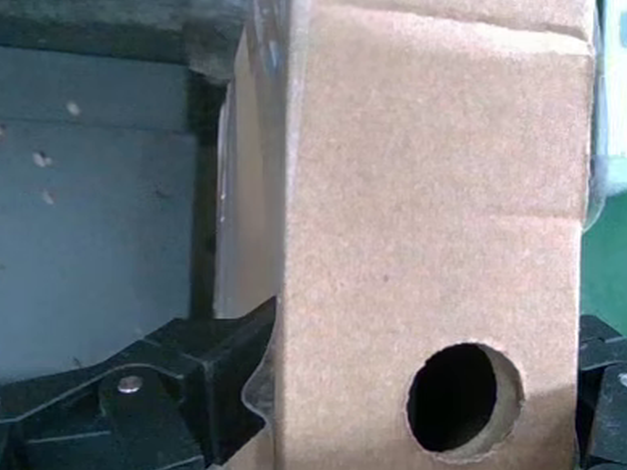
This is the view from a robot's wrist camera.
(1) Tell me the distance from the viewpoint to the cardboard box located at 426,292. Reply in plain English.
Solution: Relative to the camera, the cardboard box located at 426,292 sits at a depth of 11.1 cm.
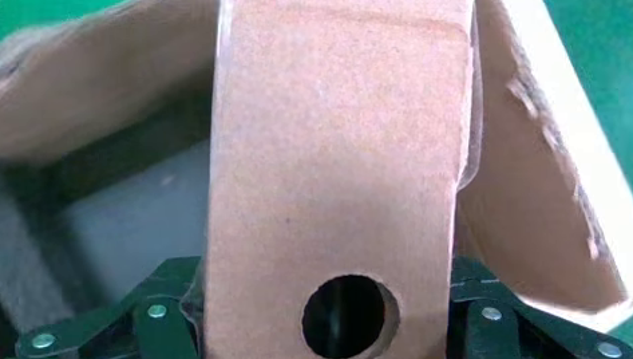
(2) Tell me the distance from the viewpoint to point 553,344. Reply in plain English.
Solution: Relative to the camera, point 553,344 sits at a depth of 11.4 cm.
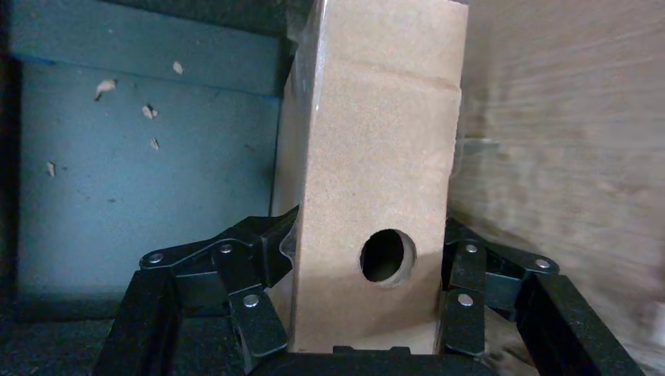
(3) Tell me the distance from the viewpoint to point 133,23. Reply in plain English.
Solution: Relative to the camera, point 133,23 sits at a depth of 20.9 cm.
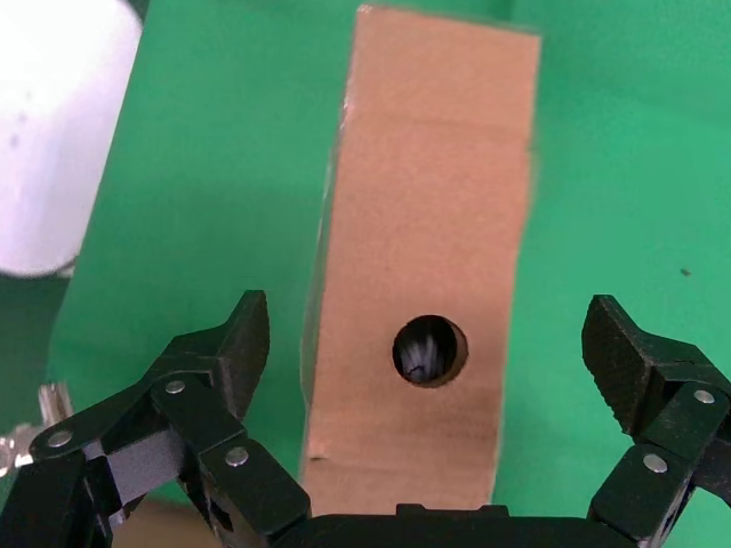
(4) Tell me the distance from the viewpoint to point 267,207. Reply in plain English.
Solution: Relative to the camera, point 267,207 sits at a depth of 36.9 cm.
